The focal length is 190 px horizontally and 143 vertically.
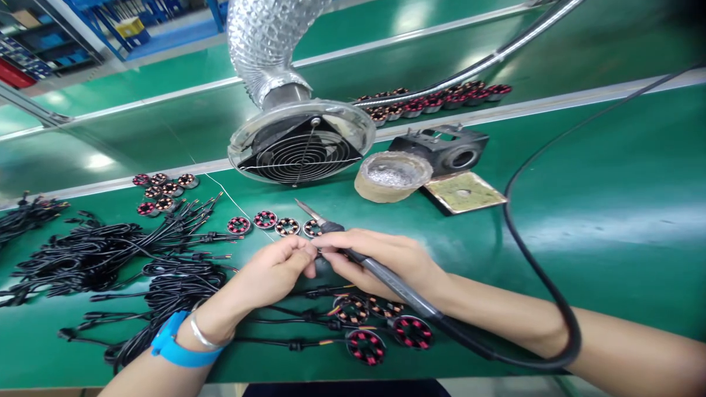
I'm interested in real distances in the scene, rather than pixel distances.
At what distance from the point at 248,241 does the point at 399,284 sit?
199mm

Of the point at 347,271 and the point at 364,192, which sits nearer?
the point at 347,271

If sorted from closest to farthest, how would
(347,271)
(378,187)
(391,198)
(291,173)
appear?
(347,271), (291,173), (378,187), (391,198)

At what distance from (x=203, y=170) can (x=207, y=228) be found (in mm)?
167

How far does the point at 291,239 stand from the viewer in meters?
0.212

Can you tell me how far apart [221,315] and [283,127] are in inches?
9.84

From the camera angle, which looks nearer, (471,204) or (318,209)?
(318,209)

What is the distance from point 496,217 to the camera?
1.084 ft

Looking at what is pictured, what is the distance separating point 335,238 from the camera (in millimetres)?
176

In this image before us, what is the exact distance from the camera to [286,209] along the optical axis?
28.9 cm

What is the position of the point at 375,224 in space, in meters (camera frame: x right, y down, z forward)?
(0.028, 0.049, 0.299)

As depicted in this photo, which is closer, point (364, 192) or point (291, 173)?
point (291, 173)

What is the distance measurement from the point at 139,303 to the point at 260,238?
206mm

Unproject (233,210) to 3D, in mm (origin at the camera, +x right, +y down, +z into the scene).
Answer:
(-189, 27, 265)

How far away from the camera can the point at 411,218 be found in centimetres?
31.3

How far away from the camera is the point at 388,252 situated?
174 mm

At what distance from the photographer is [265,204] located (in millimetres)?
284

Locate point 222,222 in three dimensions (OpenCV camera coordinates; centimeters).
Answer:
(-20.2, 5.3, 25.1)

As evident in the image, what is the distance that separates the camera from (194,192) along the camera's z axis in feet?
0.932

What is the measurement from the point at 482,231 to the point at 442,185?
0.088m

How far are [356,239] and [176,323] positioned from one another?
20.7 centimetres

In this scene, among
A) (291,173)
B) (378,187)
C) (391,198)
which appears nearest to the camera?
(291,173)

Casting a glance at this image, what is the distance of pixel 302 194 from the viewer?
1.001ft
